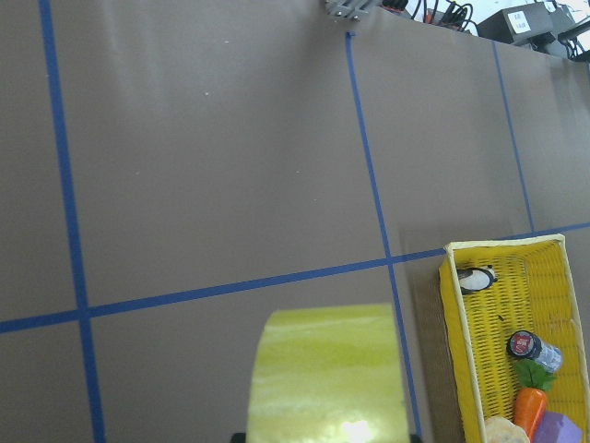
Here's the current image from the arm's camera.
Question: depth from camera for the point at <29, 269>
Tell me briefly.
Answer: 0.38m from the camera.

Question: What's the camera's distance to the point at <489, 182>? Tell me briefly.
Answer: About 0.77m from the camera.

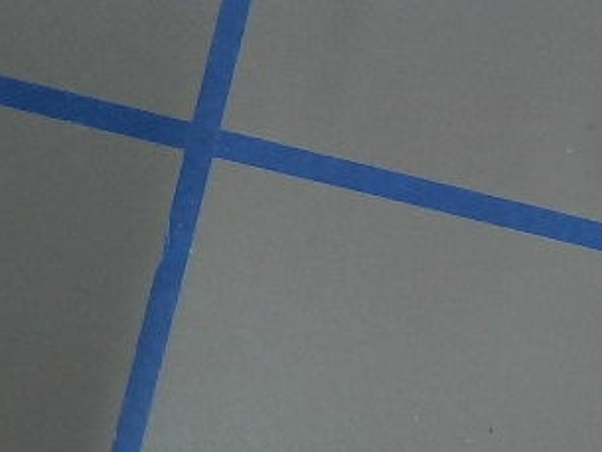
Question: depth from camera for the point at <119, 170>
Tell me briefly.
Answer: 0.32m from the camera.

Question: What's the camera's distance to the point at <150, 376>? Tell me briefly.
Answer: About 0.33m from the camera.

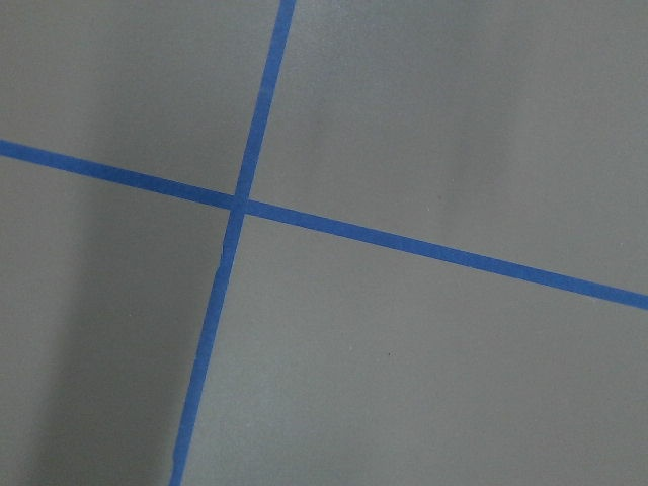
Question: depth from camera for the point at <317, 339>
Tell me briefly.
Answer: 0.33m from the camera.

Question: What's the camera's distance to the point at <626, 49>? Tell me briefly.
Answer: About 0.33m from the camera.

